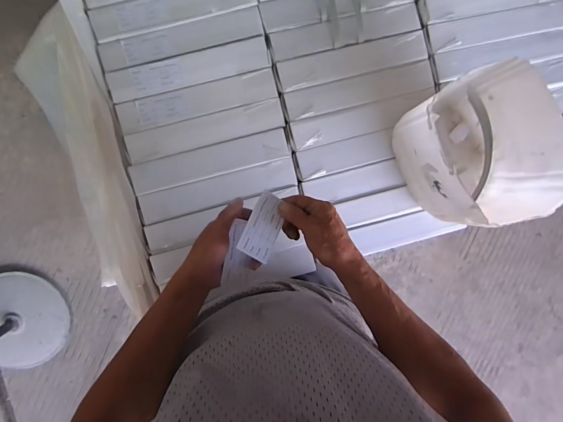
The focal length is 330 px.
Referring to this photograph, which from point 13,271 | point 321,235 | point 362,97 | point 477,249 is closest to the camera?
point 321,235

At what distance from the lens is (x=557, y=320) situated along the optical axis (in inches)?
70.04

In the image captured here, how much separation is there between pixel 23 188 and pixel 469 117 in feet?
5.198

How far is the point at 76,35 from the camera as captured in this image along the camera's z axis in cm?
57.4

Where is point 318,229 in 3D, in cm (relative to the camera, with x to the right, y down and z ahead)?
(4.8, 2.4, 44.0)

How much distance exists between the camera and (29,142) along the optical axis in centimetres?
130.9

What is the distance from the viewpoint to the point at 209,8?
2.072 feet

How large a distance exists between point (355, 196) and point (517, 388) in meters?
1.821

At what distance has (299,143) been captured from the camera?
2.156 feet

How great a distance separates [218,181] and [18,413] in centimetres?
166.2

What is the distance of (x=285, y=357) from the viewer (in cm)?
31.7

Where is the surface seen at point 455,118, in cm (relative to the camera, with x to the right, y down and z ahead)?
(35.4, -19.0, 69.7)

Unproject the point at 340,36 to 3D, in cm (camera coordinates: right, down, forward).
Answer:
(11.7, -35.4, 67.4)

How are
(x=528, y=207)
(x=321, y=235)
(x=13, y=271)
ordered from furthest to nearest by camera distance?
1. (x=13, y=271)
2. (x=528, y=207)
3. (x=321, y=235)

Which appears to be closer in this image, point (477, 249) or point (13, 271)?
point (13, 271)

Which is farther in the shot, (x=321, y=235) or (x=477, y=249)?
(x=477, y=249)

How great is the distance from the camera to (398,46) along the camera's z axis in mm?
700

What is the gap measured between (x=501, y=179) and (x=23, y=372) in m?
1.873

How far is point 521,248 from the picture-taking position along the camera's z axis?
170.9 centimetres

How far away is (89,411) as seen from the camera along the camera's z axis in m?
0.366

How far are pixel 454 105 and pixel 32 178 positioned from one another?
1.522 m

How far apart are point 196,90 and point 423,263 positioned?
1347 millimetres
